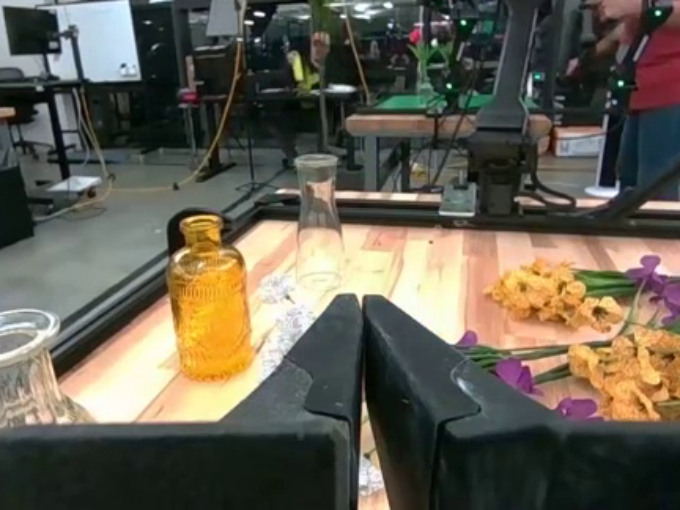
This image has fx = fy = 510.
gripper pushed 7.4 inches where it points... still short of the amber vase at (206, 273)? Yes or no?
Yes
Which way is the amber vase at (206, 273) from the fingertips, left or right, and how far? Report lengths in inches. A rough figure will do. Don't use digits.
Four inches to the left
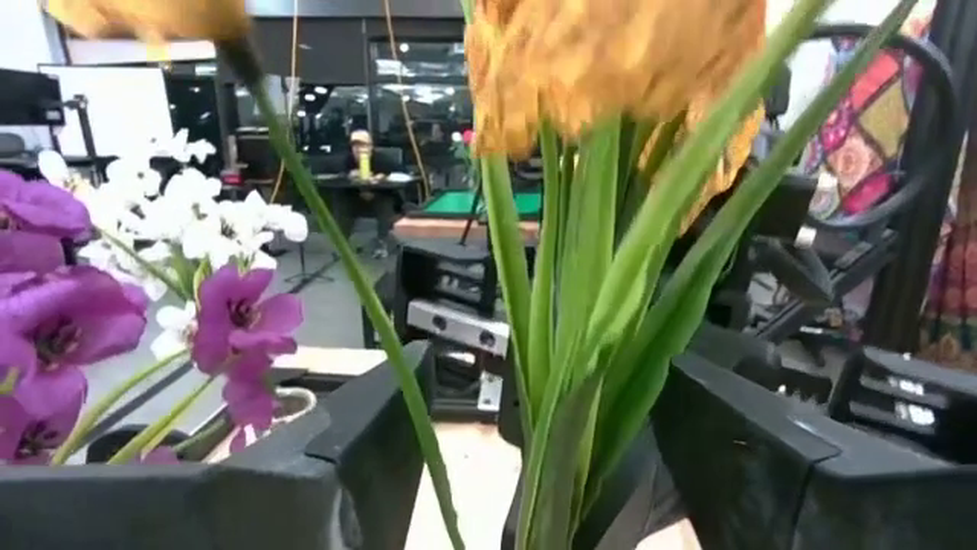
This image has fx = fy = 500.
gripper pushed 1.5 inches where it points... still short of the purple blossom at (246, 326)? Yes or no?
Yes
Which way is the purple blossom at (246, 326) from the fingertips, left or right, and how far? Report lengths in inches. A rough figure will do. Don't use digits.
Four inches to the left
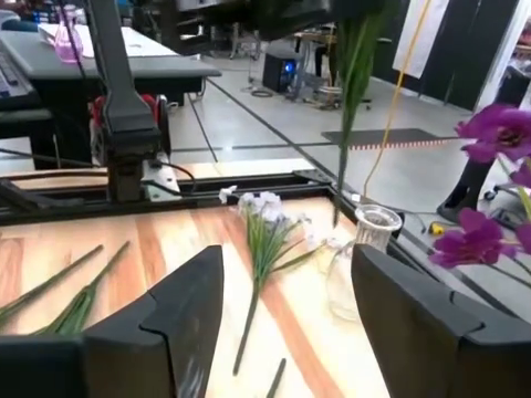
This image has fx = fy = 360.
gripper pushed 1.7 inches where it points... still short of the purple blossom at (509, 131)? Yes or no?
Yes
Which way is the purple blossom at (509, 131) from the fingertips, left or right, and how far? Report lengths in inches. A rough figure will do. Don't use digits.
Four inches to the right
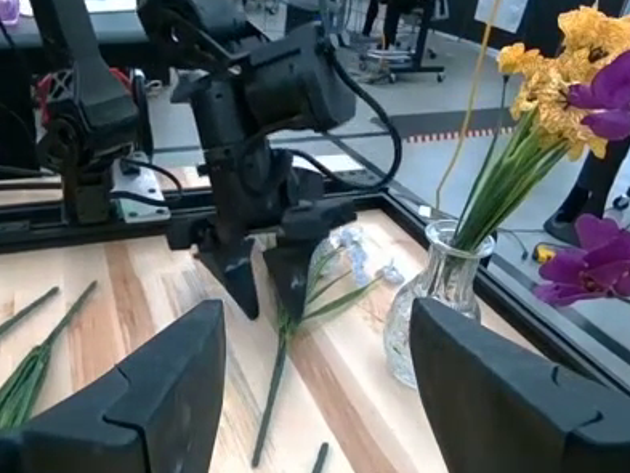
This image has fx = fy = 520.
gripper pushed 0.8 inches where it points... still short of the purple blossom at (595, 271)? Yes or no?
Yes
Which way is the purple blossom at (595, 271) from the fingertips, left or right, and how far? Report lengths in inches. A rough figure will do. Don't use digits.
Four inches to the right
